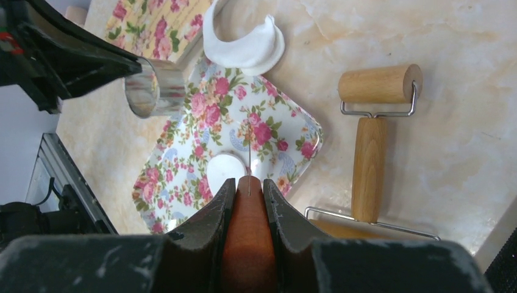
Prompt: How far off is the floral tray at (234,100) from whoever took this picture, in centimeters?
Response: 34.2 centimeters

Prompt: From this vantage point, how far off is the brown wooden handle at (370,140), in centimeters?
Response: 22.1 centimeters

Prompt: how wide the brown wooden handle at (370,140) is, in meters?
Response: 0.024 meters

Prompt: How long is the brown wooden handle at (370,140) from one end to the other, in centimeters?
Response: 8.8 centimeters

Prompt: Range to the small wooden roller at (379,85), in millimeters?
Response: 209 millimeters

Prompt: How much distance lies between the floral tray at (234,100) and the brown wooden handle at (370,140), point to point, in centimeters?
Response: 18.3 centimeters

